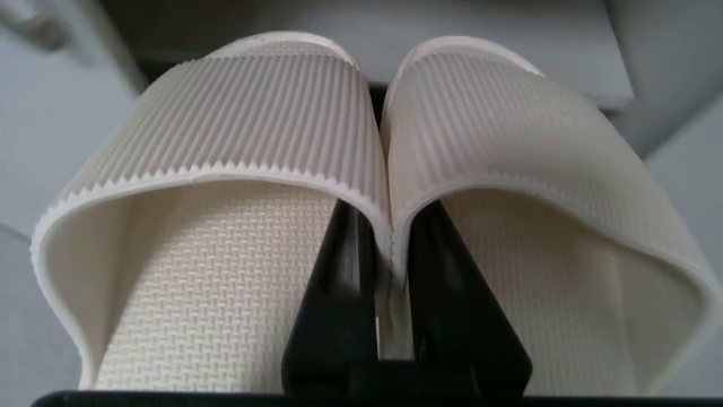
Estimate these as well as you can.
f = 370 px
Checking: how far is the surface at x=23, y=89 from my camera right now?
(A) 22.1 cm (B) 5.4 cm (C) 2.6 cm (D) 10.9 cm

(A) 22.1 cm

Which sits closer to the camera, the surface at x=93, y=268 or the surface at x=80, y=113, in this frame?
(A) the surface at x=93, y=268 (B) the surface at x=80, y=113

(A) the surface at x=93, y=268

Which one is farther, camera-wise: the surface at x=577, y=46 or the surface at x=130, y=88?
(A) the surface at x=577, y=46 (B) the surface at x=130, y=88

(A) the surface at x=577, y=46

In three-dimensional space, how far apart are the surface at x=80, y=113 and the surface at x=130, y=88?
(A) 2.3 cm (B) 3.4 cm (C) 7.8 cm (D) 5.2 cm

(D) 5.2 cm

